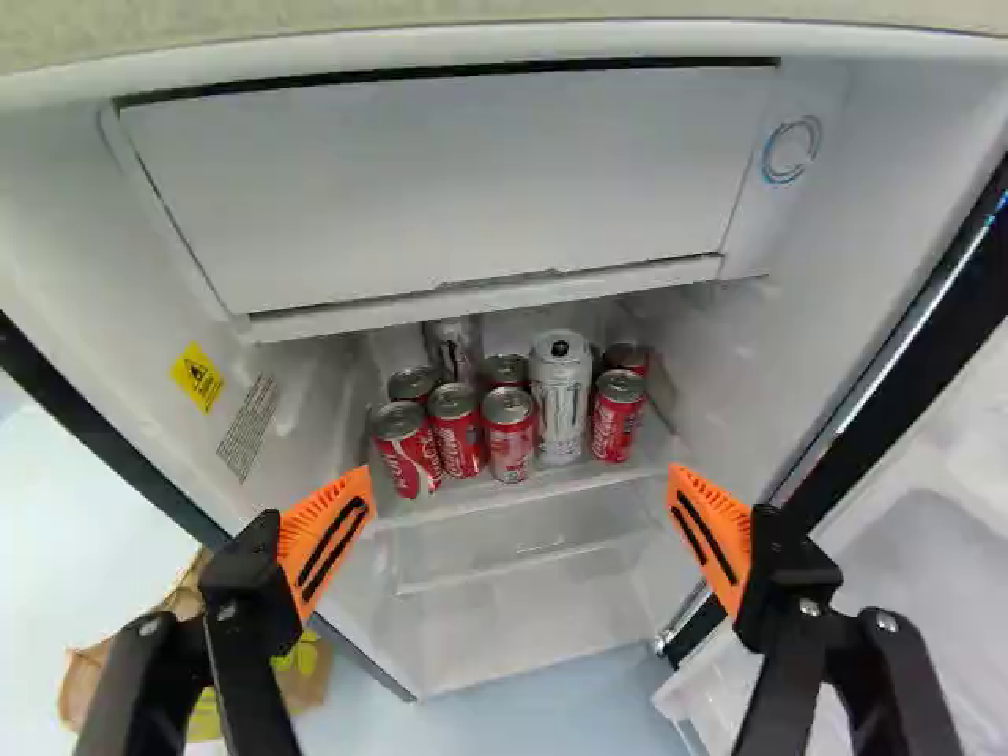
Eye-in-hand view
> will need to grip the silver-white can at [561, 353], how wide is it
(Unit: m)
Approximately 0.058m.
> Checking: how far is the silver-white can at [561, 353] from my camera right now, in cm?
37.2cm, roughly.
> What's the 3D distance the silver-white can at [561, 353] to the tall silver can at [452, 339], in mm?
Straight line: 135mm.
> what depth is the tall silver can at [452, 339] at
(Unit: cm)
Somewhere near 43.2cm.
